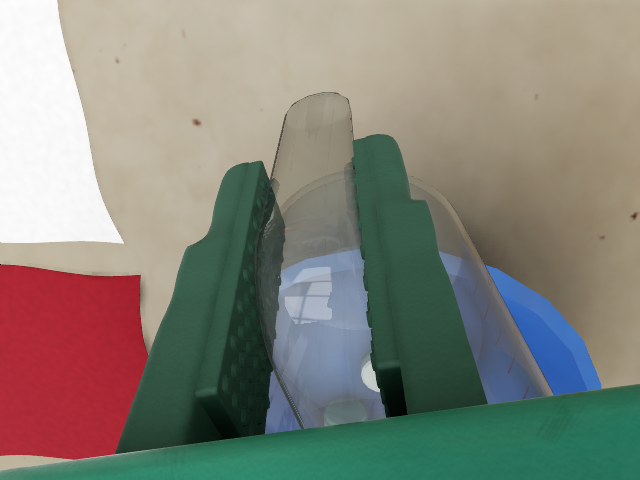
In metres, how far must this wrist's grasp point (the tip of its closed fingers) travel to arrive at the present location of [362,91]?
0.258

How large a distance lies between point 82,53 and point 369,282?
0.388 m

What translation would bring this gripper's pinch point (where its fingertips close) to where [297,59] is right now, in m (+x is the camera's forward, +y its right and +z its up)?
(0.233, -0.016, 0.112)

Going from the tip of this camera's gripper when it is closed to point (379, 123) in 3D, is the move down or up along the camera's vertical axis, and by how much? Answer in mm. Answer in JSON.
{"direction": "up", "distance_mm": 68}

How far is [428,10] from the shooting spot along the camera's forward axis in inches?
14.10

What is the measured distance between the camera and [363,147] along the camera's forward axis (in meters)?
0.120

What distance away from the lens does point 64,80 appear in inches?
15.50

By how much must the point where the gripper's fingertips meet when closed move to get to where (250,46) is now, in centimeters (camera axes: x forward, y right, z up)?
(23.1, -5.1, 12.1)

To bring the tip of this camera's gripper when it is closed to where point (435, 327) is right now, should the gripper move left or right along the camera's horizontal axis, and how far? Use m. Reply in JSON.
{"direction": "right", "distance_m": 0.017}

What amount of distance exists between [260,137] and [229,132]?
0.025 meters

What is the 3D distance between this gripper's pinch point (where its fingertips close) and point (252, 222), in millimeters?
43

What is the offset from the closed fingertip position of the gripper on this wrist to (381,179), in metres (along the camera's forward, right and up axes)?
(-0.038, 0.014, -0.011)

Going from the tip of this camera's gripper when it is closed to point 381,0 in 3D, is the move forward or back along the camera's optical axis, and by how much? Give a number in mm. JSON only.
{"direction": "forward", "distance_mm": 213}

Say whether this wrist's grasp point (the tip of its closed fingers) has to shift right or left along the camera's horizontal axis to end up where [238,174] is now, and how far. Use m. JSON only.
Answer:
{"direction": "left", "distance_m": 0.019}

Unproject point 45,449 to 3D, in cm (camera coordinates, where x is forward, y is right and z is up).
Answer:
(56.3, -30.7, -23.4)

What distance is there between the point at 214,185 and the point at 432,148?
0.595ft

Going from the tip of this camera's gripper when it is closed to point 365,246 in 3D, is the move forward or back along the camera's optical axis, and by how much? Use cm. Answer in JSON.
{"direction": "back", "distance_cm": 5.4}

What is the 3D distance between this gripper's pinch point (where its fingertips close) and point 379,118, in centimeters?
26.1

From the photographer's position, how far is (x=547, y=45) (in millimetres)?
363

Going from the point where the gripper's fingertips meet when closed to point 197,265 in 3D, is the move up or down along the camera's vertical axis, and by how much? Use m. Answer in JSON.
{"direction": "down", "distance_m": 0.028}
